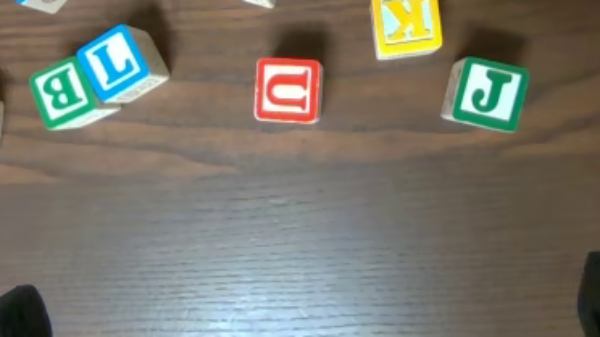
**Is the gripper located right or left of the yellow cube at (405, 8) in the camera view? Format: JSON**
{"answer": "left"}

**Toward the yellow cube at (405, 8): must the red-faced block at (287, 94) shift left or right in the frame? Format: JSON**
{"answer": "right"}

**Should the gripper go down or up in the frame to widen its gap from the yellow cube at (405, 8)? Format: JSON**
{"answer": "down"}

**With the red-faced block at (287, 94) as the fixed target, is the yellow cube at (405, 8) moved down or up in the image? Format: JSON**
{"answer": "down"}

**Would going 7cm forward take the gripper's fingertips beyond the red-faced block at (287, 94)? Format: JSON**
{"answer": false}

